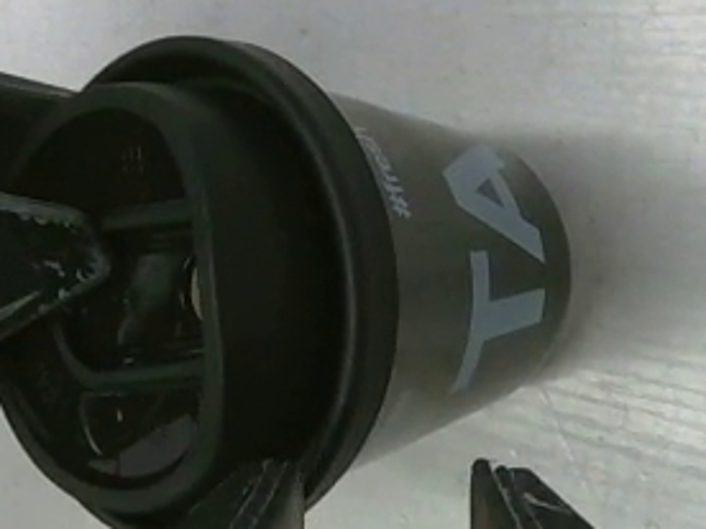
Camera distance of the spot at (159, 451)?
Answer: 159 mm
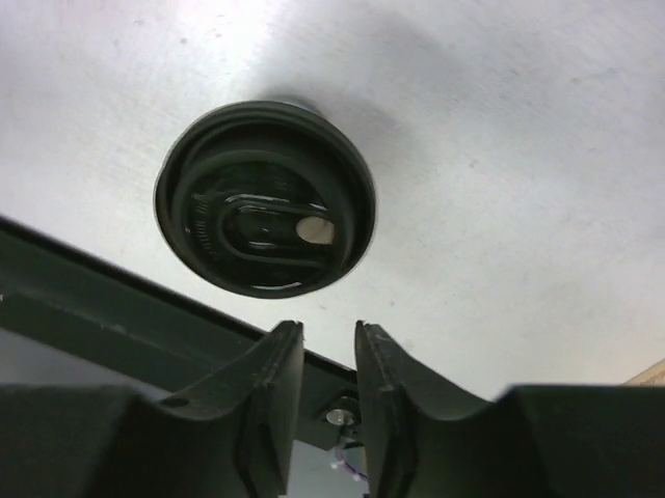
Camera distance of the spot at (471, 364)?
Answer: 388 mm
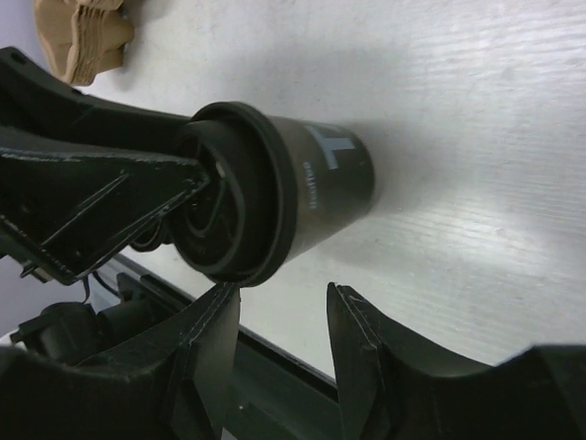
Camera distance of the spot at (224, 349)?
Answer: 121 mm
